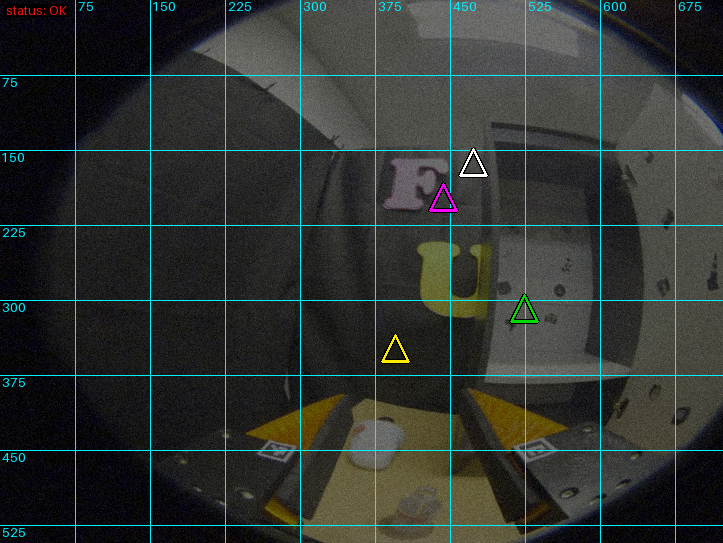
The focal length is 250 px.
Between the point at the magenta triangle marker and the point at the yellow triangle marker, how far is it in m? 0.828 meters
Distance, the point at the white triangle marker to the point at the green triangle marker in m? 0.952 meters
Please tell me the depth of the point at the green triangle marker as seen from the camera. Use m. 0.613 meters
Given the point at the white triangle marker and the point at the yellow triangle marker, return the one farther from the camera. the point at the white triangle marker
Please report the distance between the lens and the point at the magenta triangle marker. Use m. 1.076 meters
